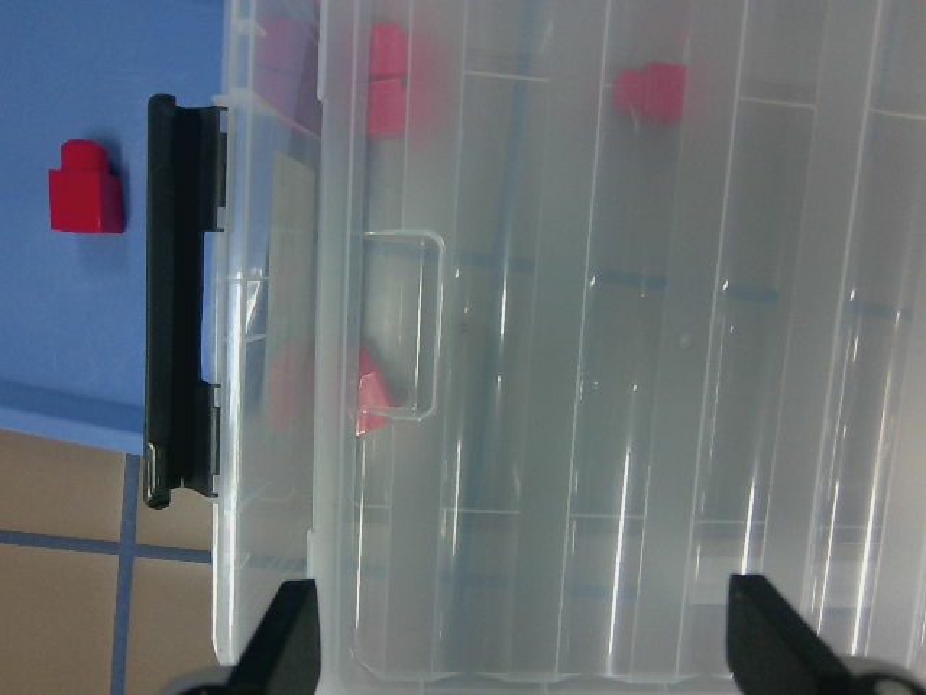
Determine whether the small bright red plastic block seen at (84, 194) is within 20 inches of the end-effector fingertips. yep
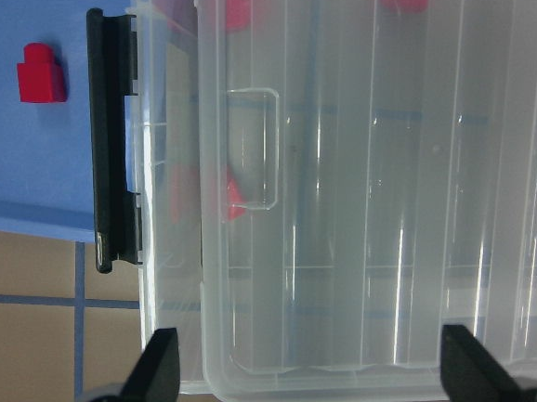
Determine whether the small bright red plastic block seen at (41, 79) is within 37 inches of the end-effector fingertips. yep
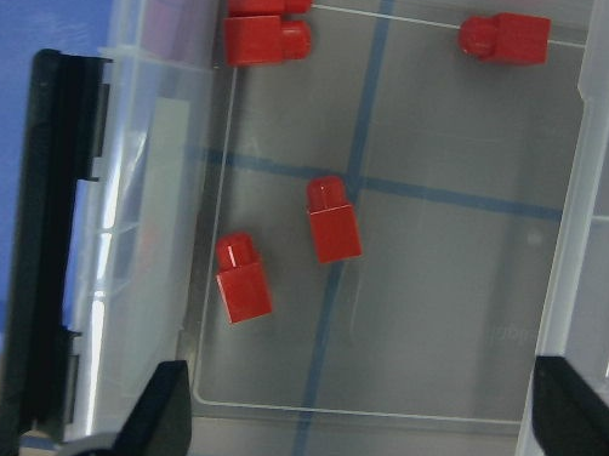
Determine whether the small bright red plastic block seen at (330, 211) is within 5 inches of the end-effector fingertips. nope
